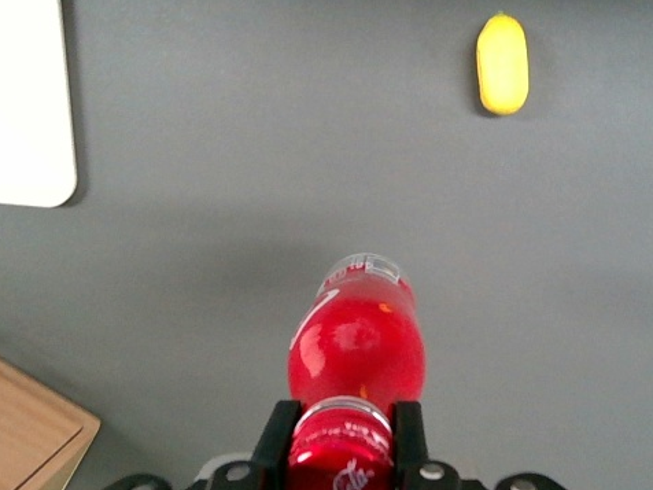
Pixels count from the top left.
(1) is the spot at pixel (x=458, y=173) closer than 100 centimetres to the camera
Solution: yep
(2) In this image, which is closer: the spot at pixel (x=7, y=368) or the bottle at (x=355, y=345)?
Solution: bottle at (x=355, y=345)
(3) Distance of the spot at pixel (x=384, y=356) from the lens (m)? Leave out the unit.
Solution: 0.167
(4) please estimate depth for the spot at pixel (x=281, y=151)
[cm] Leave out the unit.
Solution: 55.0
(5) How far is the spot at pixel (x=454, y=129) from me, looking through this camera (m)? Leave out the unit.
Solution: 0.517
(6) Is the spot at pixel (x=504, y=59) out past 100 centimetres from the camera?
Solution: nope
